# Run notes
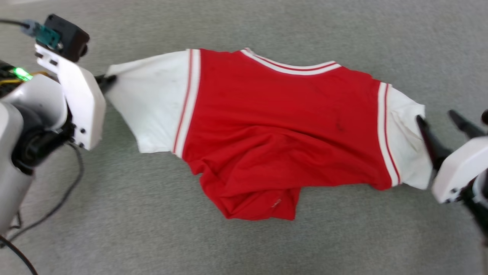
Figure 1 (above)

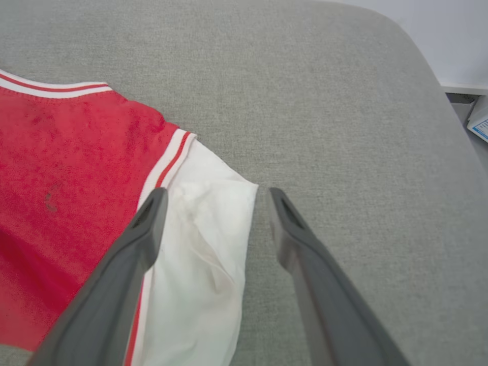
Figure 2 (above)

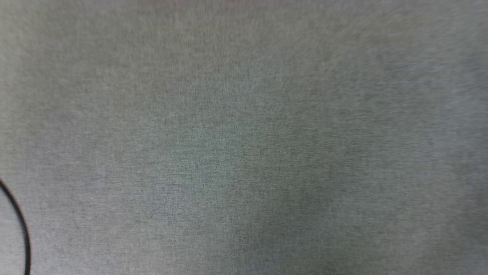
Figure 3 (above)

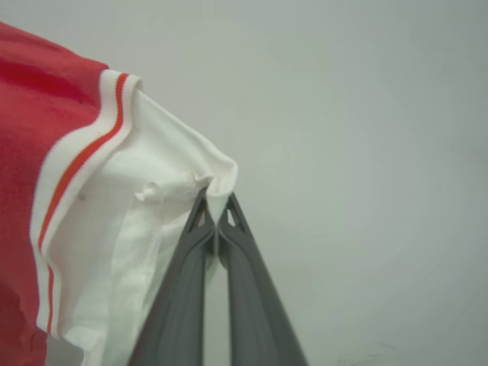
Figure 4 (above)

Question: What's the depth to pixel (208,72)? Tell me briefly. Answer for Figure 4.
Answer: I'd say 10 in.

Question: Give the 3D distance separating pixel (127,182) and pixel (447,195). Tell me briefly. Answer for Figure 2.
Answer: Looks like 10 in.

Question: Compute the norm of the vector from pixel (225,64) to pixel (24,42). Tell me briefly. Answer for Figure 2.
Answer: approx 8 in

